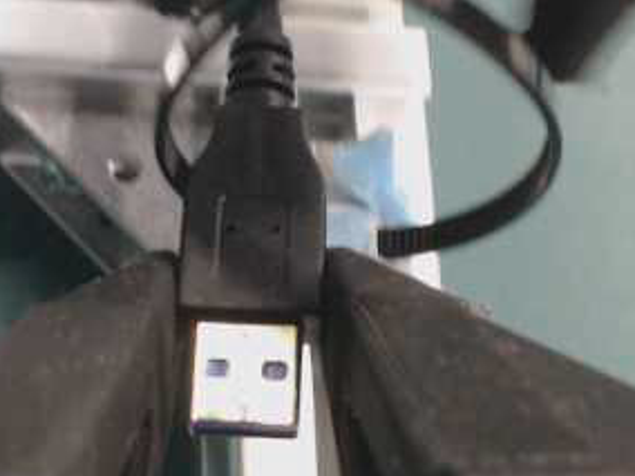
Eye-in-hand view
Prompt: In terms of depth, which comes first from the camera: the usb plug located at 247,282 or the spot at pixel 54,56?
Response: The usb plug located at 247,282.

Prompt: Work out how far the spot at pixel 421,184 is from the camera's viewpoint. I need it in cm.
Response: 19.2 centimeters.

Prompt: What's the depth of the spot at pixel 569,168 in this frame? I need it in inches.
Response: 9.5 inches.

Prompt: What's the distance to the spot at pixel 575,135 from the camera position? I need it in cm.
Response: 24.4 centimeters.

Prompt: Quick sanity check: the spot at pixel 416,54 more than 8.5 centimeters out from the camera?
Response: Yes.

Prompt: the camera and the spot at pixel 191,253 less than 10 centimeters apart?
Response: No.

